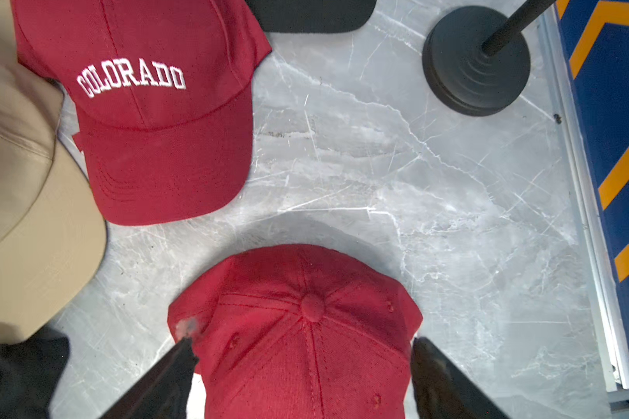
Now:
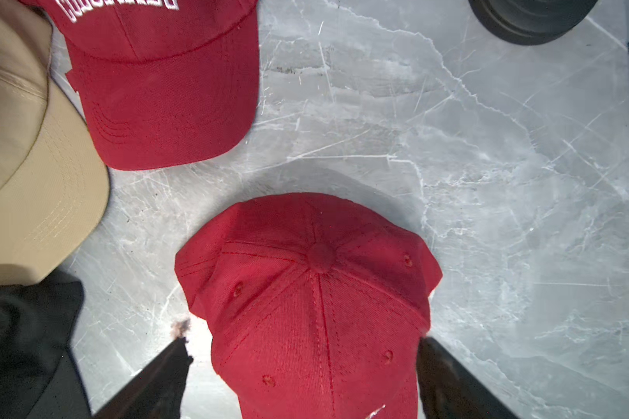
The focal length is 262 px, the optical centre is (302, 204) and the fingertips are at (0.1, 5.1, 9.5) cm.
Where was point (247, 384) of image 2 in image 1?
out of view
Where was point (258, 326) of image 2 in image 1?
[254, 376]
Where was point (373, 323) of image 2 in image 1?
[361, 369]
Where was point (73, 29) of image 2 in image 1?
[89, 102]
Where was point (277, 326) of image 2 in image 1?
[273, 375]
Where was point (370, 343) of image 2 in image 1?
[359, 388]
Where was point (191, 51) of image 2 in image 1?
[193, 121]
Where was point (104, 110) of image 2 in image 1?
[110, 171]
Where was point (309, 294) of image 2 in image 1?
[303, 343]
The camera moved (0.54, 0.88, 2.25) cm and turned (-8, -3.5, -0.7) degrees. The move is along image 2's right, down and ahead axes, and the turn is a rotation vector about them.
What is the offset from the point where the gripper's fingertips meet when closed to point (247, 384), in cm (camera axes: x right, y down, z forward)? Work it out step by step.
In image 1: out of view, so can't triangulate
Depth by eye ≈ 15.7 cm
Right of the camera ≈ -3.3 cm
Down from the camera ≈ 10.1 cm
Offset = (right, down, depth) - fingertips = (-3.3, 10.1, 15.7) - (0.1, 5.1, 9.5) = (-3.4, 5.0, 6.2) cm
Between the fingers? no
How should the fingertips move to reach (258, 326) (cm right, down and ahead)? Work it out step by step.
In image 1: (254, 376)
Lens distortion: small
With the camera's turn undone = (254, 376) rotated by (8, 3.5, 0.7) degrees = (272, 326)
Parallax in x = 272 - 258 = 14 px
Pixels from centre = 272 - 302 = -30 px
Depth = (focal length · move right - pixels from centre · move ahead) / parallax = (262 · 0.54 - (-30) · 2.25) / 14 = (141.48 - (-67.5)) / 14 = 208.98 / 14 = 14.9 cm
Right of the camera ≈ -2.5 cm
Down from the camera ≈ 6.5 cm
Offset = (right, down, depth) - fingertips = (-2.5, 6.5, 14.9) - (0.1, 5.1, 9.5) = (-2.6, 1.4, 5.4) cm
Between the fingers? no
